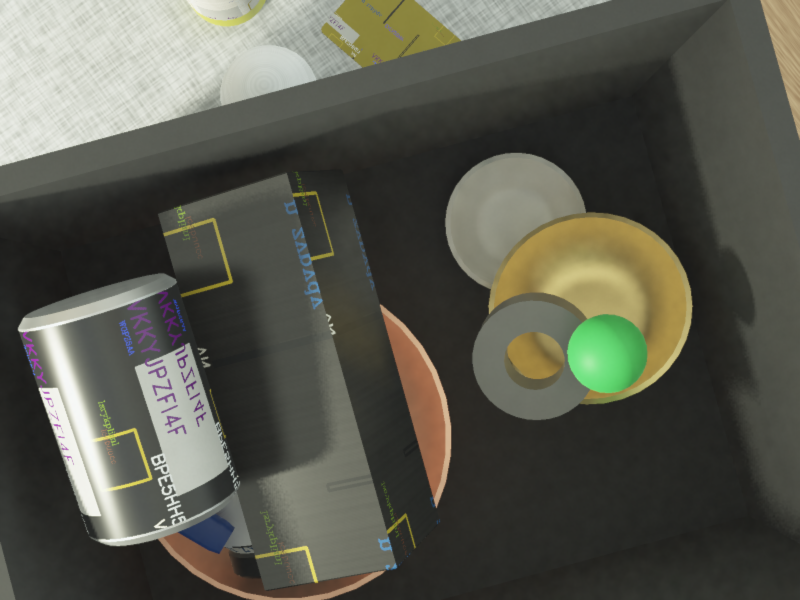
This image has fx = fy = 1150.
Q: Say the depth of the box at pixel (x=302, y=377). Answer in cm.
A: 54.6 centimetres
Q: How far does the camera sit from the bowl at pixel (x=504, y=209) (cm)?
A: 72.3 centimetres
Q: From this vantage point, how far off is the can at pixel (x=131, y=409) (cm)?
A: 50.4 centimetres
